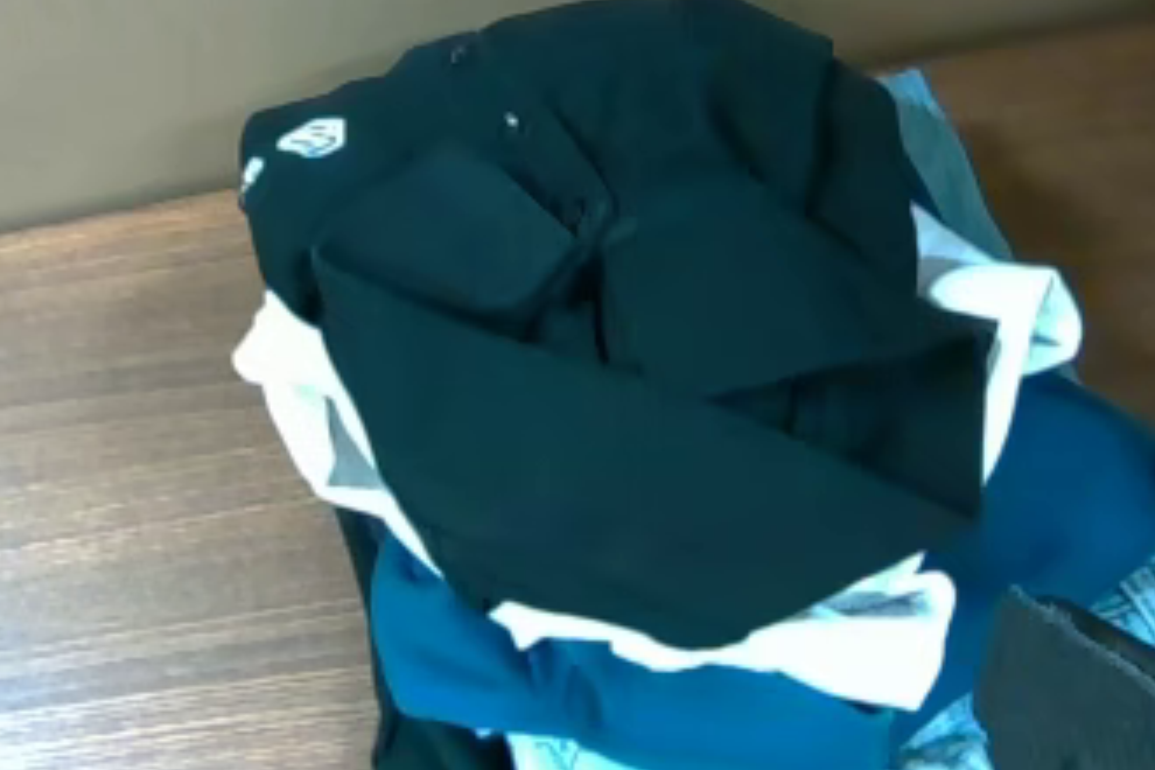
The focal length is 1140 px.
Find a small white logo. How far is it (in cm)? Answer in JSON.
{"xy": [316, 138], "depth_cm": 37.2}
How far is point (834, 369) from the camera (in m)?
0.316
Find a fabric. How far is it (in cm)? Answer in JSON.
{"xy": [1093, 491], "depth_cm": 35.5}
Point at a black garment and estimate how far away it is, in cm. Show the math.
Pixel: (582, 218)
Opposite edges: (507, 21), (760, 624)
Size in the image = √((760 - 507)² + (624 - 21)²) = 654 px
Actual size ≈ 20.6 cm
Depth = focal length × actual size / size in the image = 1140 × 20.6 / 654 = 35.9 cm
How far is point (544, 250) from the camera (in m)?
0.332
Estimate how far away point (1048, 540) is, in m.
0.348
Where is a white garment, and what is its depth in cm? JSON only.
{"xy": [855, 645], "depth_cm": 29.8}
